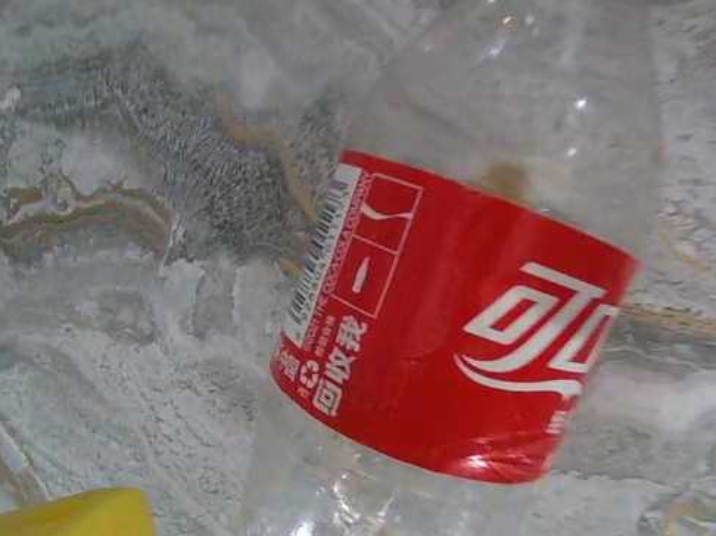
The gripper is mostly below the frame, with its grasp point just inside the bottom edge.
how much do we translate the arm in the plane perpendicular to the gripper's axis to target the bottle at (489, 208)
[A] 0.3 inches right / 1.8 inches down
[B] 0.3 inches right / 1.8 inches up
B

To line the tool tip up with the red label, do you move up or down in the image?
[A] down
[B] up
B

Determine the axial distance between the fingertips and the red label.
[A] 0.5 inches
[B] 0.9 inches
A

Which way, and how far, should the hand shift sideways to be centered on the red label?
0.1 inches right.

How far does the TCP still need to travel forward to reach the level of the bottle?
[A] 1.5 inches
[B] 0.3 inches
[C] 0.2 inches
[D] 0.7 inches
D

